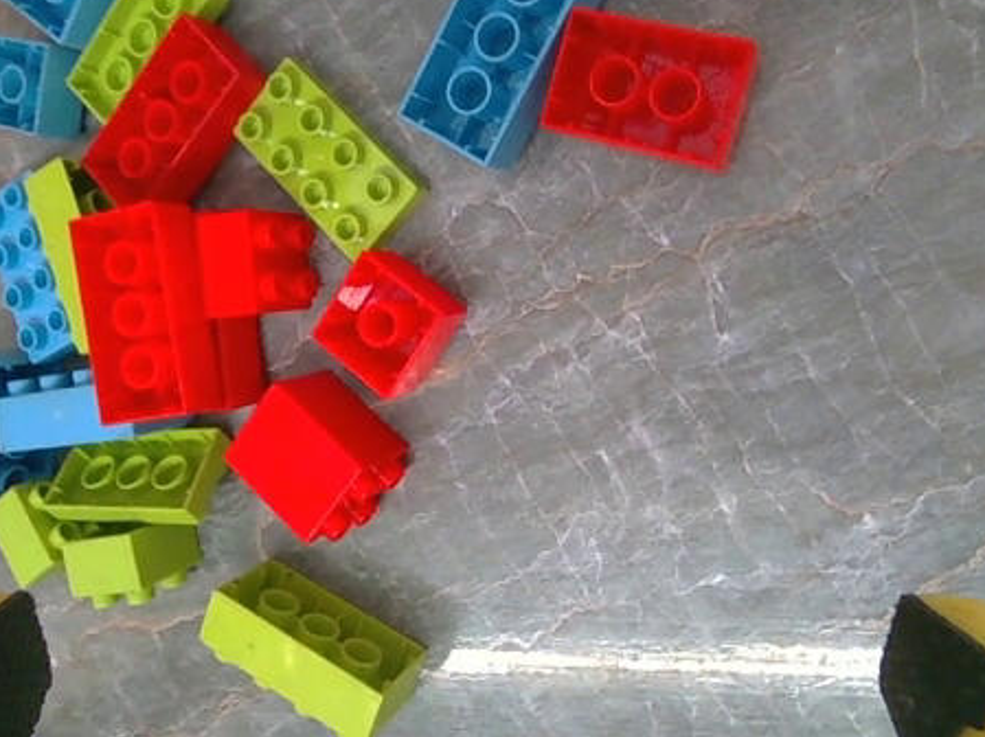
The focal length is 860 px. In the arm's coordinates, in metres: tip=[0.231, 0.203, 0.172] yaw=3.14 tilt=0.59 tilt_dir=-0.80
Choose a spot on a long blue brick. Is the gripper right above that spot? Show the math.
Long blue brick: at (505, 36)
Where the gripper would land: (701, 414)
Gap right in the image ≈ -0.051 m
Gap up in the image ≈ 0.105 m
Image right, in the arm's axes = (cos(yaw), sin(yaw)) = (cos(3.14), sin(3.14)) = (-1.000, 0.002)
Image up, in the arm's axes = (-sin(yaw), cos(yaw)) = (-0.002, -1.000)
Move = gap right * image right + gap up * image up = -0.051 * (-1.000, 0.002) + 0.105 * (-0.002, -1.000) = (0.051, -0.105) m
New position = tip + move = (0.231, 0.203) + (0.051, -0.105) = (0.282, 0.098) m
Length of the move = sqrt(0.051^2 + (-0.105)^2) = 0.117 m
Lined up (within 0.02 m)? 0.117 >= 0.02, so no
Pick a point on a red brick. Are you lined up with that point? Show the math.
Red brick: at (652, 88)
Where the gripper would land: (701, 414)
Gap right in the image ≈ -0.009 m
Gap up in the image ≈ 0.086 m
Image right, in the arm's axes = (cos(yaw), sin(yaw)) = (cos(3.14), sin(3.14)) = (-1.000, 0.002)
Image up, in the arm's axes = (-sin(yaw), cos(yaw)) = (-0.002, -1.000)
Move = gap right * image right + gap up * image up = -0.009 * (-1.000, 0.002) + 0.086 * (-0.002, -1.000) = (0.009, -0.086) m
New position = tip + move = (0.231, 0.203) + (0.009, -0.086) = (0.240, 0.117) m
Length of the move = sqrt(0.009^2 + (-0.086)^2) = 0.086 m
Lined up (within 0.02 m)? 0.086 >= 0.02, so no
